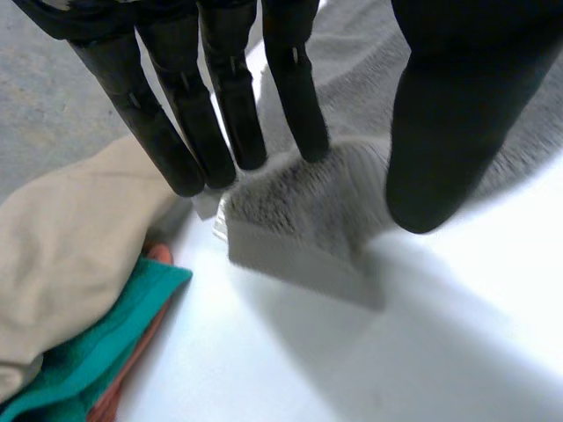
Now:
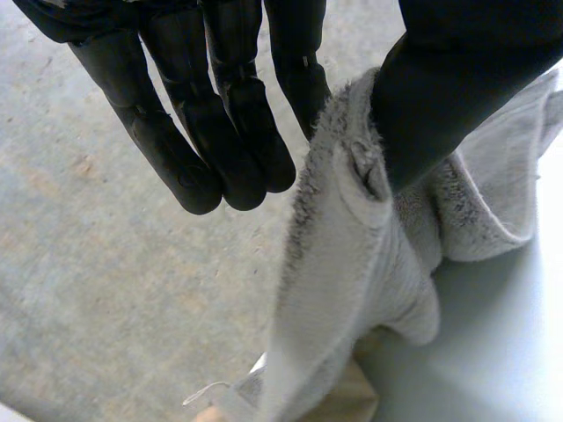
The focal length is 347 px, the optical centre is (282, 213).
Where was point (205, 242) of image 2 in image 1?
[47, 70]
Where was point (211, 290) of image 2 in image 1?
[58, 126]
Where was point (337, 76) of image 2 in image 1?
out of view
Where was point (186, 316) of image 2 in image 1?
[29, 149]
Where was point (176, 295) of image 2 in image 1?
[14, 126]
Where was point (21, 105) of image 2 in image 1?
out of view
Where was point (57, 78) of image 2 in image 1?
out of view
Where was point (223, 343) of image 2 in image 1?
hidden
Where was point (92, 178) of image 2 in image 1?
out of view
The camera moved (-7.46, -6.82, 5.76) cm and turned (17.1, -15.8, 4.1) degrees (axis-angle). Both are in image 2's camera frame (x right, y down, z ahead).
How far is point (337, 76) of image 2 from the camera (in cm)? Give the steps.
Same point in image 1: out of view, so can't triangulate
Estimated depth ≈ 63.3 cm
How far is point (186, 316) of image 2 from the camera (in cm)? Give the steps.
Same point in image 1: (29, 149)
Lens distortion: small
With the camera's turn undone = (29, 149) rotated by (-17.1, 15.8, -4.1) degrees = (155, 268)
Parallax in y = 268 − 316 = -48 px
Pixels from centre = 268 − 213 = 55 px
Depth = (focal length × move down − pixels from centre × move ahead) / parallax = (347 × (-6.82) − 55 × 5.76) / (-48) = (-2366.54 − 316.8) / (-48) = -2683.34 / (-48) = 55.9 cm
